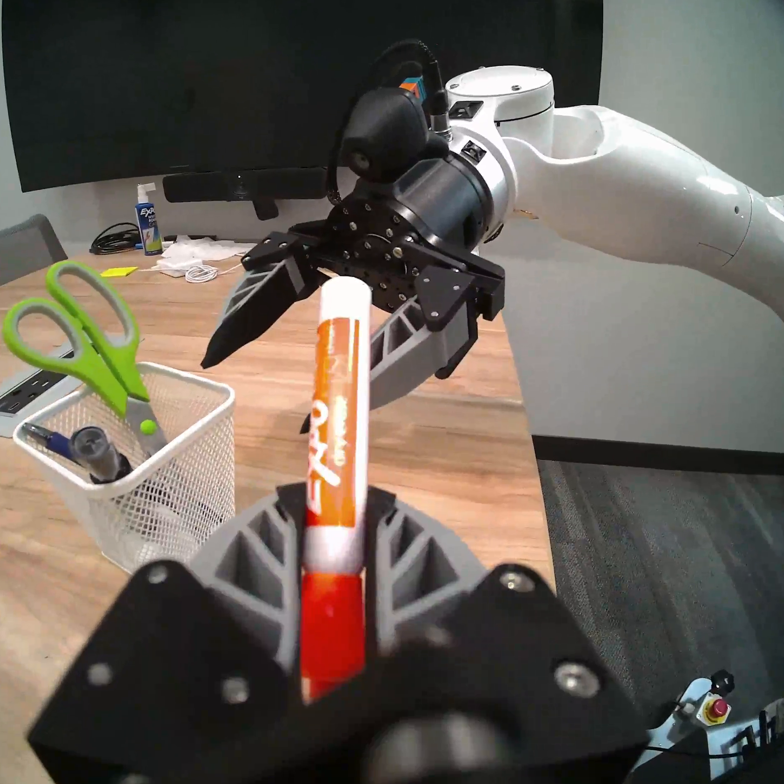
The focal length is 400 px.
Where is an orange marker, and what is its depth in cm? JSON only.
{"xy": [331, 589], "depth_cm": 10.3}
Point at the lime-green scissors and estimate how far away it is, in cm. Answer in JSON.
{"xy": [102, 362], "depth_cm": 23.7}
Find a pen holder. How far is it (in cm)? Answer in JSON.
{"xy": [158, 512], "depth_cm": 19.6}
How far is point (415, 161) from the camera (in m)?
0.202
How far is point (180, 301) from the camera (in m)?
0.724
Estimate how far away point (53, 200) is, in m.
1.263
